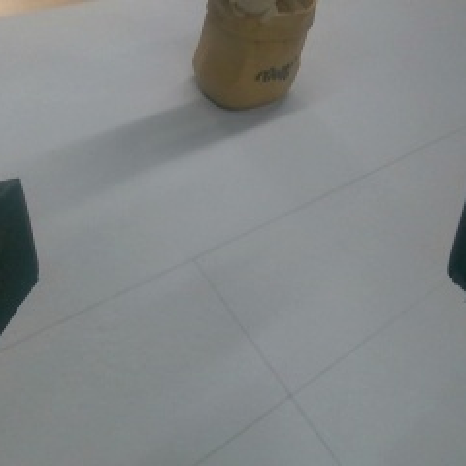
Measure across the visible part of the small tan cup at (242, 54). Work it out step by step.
Real span ≈ 8.0 cm
Opposite edges: (195, 54), (299, 54)
Span in the image = 299 − 195 = 104 px
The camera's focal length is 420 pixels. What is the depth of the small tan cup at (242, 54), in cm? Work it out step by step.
Depth = focal length × real span / span in the image = 420 × 8.0 / 104 = 32.3 cm
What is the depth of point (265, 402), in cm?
20.7
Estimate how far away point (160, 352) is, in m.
0.21
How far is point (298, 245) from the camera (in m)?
0.27
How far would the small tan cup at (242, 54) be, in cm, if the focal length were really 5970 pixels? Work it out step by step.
Depth = focal length × real span / span in the image = 5970 × 8.0 / 104 = 459.2 cm
